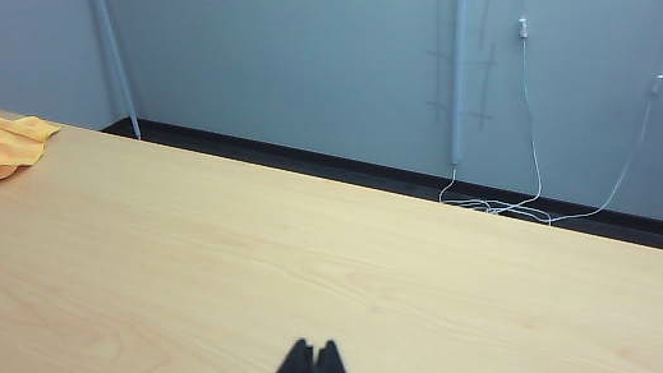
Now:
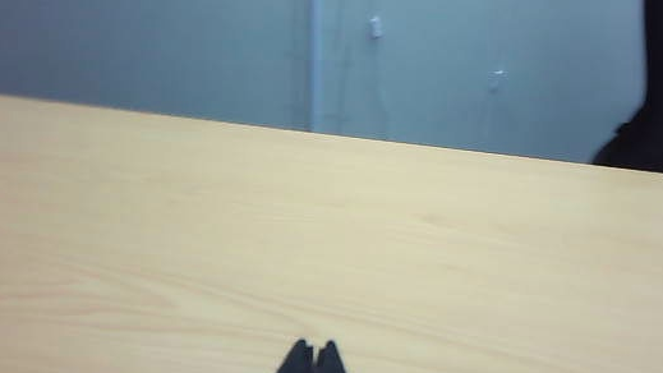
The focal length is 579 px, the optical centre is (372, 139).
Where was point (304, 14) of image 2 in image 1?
[449, 15]
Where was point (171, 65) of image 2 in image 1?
[320, 64]
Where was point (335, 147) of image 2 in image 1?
[513, 237]
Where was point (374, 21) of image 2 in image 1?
[523, 21]
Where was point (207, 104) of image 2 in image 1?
[352, 100]
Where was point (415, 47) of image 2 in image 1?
[566, 48]
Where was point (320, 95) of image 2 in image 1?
[462, 94]
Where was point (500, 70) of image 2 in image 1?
[661, 74]
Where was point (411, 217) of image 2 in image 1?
[604, 347]
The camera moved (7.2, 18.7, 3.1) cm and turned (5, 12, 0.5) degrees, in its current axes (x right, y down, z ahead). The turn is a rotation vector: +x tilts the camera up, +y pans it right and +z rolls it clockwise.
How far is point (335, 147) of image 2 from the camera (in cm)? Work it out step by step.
In image 1: (513, 237)
Lens distortion: small
Without the rotation = (513, 237) rotated by (-5, -12, -0.5) degrees = (391, 286)
Shift in y = 286 - 147 = 139 px
Pixels from centre = 286 - 139 = 147 px
Depth = (focal length * move down - pixels from centre * move ahead) / shift = (579 * 18.7 - 147 * 3.1) / 139 = (10827.3 - 455.7) / 139 = 10371.6 / 139 = 74.6 cm
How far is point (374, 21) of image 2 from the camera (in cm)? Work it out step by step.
In image 1: (523, 21)
Lens distortion: small
Without the rotation = (523, 21) rotated by (-5, -12, -0.5) degrees = (396, 75)
Shift in y = 75 - 21 = 54 px
Pixels from centre = 75 - 139 = -64 px
Depth = (focal length * move down - pixels from centre * move ahead) / shift = (579 * 18.7 - (-64) * 3.1) / 54 = (10827.3 - (-198.4)) / 54 = 11025.7 / 54 = 204.2 cm
